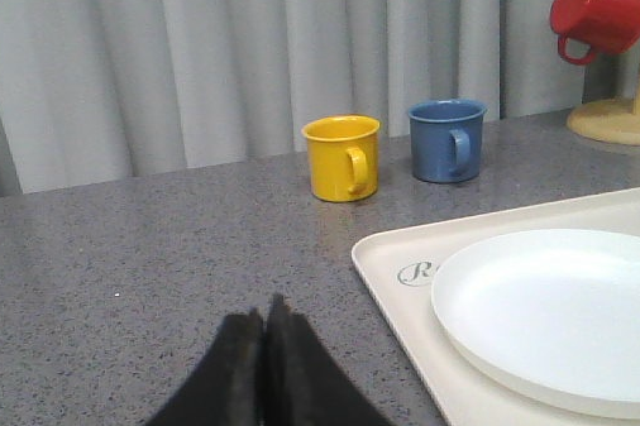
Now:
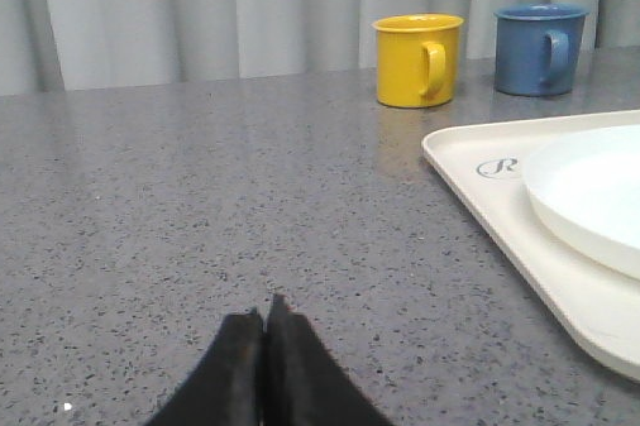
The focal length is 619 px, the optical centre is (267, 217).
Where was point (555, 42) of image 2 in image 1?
[459, 141]
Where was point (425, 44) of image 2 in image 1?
[348, 151]
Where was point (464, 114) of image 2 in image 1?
[388, 207]
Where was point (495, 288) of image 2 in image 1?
[412, 409]
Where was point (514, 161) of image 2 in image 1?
[428, 264]
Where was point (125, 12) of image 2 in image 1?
[76, 119]
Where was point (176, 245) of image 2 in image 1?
[146, 381]
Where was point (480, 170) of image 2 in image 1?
[400, 276]
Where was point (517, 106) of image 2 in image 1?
[433, 196]
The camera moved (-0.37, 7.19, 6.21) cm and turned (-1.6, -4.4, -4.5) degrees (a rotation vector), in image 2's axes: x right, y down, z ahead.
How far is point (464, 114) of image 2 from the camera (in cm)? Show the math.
Same point in image 1: (388, 207)
Lens distortion: small
Without the rotation = (388, 207) rotated by (1.6, 4.4, 4.5) degrees = (439, 201)
Parallax in y = 201 - 114 = 87 px
Pixels from centre = 201 - 217 = -16 px
Depth = (focal length × move down - pixels from centre × move ahead) / parallax = (619 × 7.19 - (-16) × 6.21) / 87 = (4450.61 - (-99.36)) / 87 = 4549.97 / 87 = 52.3 cm
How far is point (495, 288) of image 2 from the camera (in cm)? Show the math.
Same point in image 1: (412, 409)
Lens distortion: small
Without the rotation = (412, 409) rotated by (1.6, 4.4, 4.5) degrees = (446, 407)
Parallax in y = 407 - 288 = 119 px
Pixels from centre = 407 - 217 = 190 px
Depth = (focal length × move down - pixels from centre × move ahead) / parallax = (619 × 7.19 - 190 × 6.21) / 119 = (4450.61 - 1179.9) / 119 = 3270.71 / 119 = 27.5 cm
